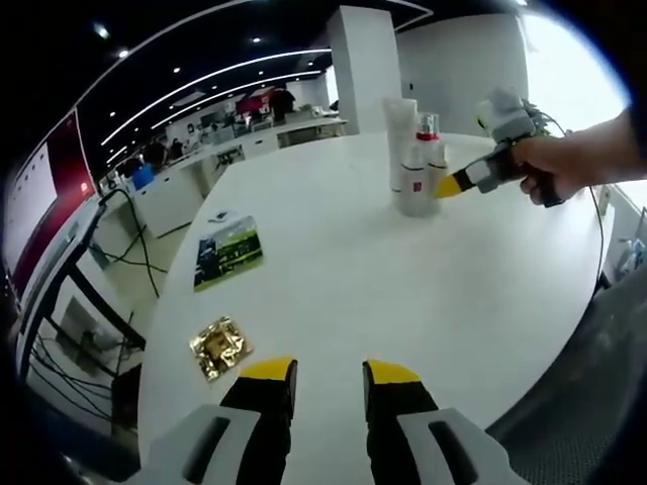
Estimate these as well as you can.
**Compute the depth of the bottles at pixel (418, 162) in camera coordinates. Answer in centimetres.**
About 26.6 cm

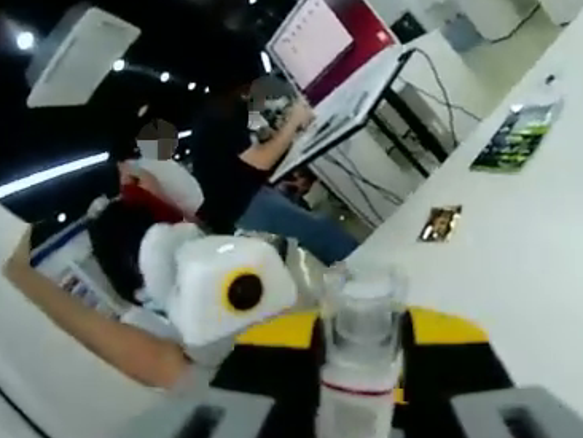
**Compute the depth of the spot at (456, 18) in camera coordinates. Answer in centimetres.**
About 342.4 cm

